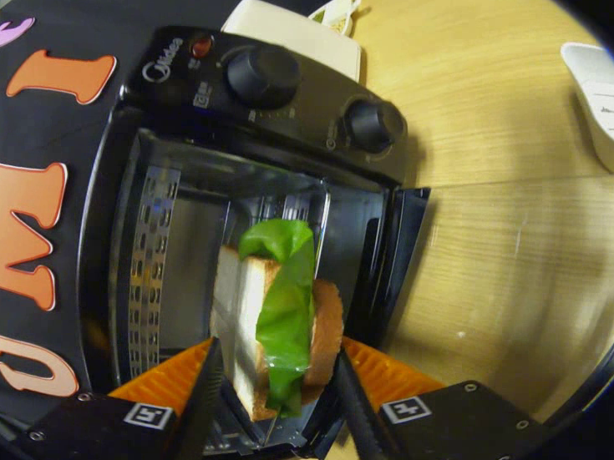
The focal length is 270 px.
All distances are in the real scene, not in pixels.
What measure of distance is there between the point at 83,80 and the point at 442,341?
29.72 inches

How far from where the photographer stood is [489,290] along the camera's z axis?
5.16 inches

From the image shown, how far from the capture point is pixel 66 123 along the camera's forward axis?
0.35 m

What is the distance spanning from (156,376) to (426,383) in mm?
112

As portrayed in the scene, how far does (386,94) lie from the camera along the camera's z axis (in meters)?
0.22

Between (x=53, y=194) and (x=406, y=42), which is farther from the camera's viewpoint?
(x=53, y=194)

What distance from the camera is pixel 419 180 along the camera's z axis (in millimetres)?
188

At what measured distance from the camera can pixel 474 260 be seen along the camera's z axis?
0.14 m

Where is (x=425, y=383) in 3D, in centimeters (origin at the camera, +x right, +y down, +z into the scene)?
(5.1, 7.0, 8.7)

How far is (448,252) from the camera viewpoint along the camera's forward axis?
0.16 meters

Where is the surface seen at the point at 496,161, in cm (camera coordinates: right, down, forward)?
(12.2, -4.9, 13.8)

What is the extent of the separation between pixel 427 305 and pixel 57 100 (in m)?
0.73

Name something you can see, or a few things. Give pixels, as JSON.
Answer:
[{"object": "sandwich", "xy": [274, 320]}]

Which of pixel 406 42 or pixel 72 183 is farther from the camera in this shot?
pixel 72 183

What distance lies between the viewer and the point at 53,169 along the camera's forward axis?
35.5 cm

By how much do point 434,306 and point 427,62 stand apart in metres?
0.23

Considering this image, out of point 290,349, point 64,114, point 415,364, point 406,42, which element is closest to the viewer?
point 290,349

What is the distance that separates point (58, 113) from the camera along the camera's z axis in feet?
1.11
